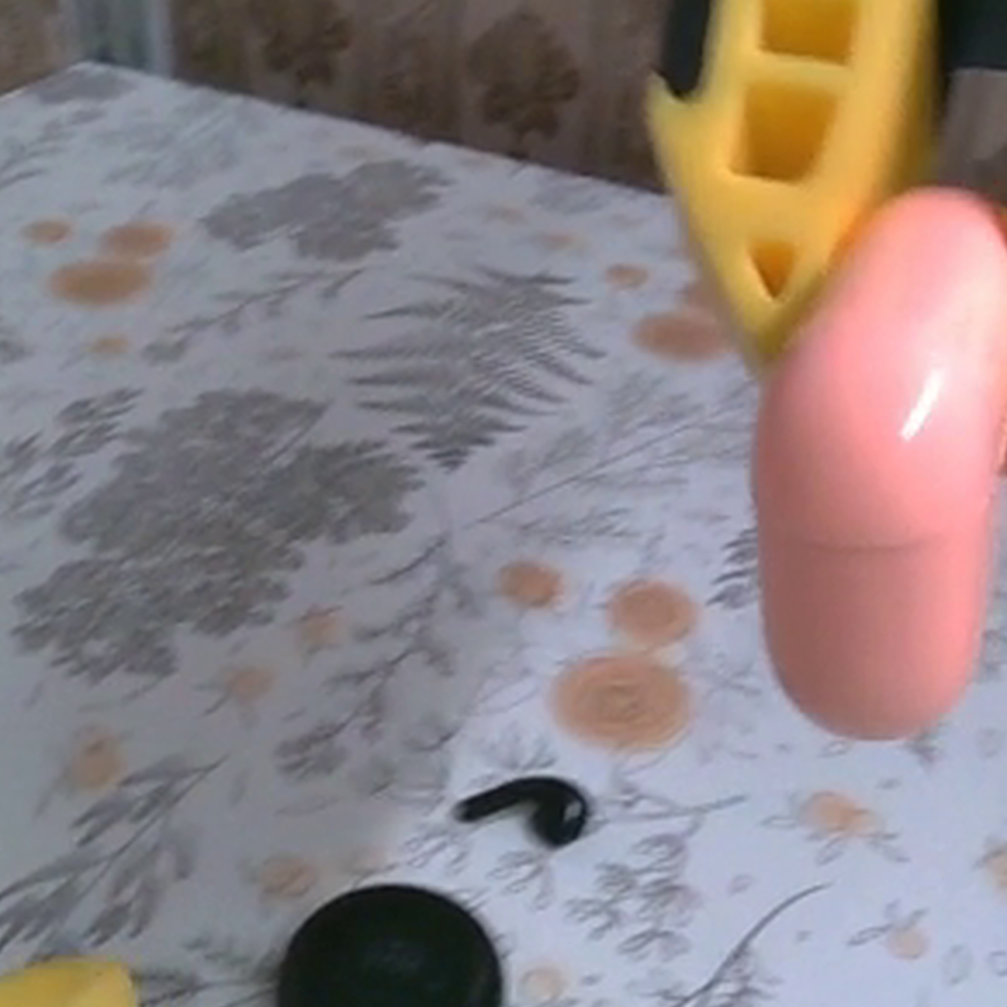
Is the salmon-pink charging case's width bigger than 2 inches? Answer: No
how long is the thing, the salmon-pink charging case
Round it. Answer: 2 inches
